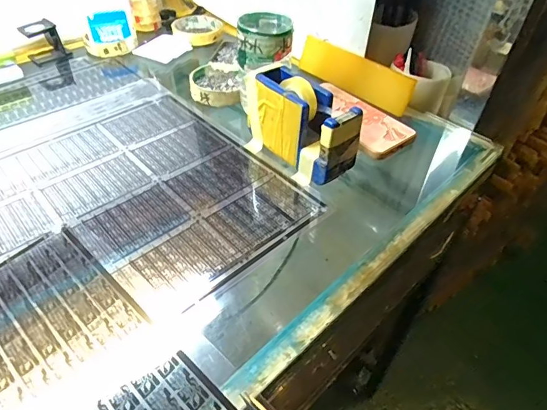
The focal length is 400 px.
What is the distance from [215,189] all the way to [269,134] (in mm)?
92

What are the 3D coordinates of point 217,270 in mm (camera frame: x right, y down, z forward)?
(-48, 56, 345)

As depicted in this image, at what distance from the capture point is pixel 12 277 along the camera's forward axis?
33.2cm

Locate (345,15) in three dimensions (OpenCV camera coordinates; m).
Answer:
(0.100, -0.263, 0.559)

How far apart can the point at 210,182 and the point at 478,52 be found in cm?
36.2

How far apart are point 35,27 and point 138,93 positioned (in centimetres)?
21.0

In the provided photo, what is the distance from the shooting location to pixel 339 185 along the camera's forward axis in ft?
2.263

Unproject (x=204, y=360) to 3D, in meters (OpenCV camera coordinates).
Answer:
(-0.049, 0.111, 0.287)

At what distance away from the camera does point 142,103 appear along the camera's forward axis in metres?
0.540

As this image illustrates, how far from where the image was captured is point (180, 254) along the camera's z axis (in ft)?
1.171

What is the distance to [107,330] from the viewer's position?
29.8 cm

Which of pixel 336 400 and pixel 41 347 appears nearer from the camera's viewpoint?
pixel 41 347

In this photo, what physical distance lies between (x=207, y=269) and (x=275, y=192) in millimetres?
116

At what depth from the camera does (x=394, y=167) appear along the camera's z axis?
0.700 metres

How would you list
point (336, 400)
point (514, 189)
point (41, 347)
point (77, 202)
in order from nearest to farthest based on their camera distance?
1. point (41, 347)
2. point (77, 202)
3. point (514, 189)
4. point (336, 400)

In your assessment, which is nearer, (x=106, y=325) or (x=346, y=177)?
(x=106, y=325)

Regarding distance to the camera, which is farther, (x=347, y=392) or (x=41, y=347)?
(x=347, y=392)

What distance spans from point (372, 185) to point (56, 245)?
0.505m

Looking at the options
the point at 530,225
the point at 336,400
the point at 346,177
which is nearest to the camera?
the point at 346,177

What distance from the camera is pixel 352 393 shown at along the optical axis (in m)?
1.059

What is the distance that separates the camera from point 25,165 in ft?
1.438

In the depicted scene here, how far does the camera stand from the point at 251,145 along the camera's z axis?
1.569ft

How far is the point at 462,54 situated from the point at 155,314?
53.5 cm
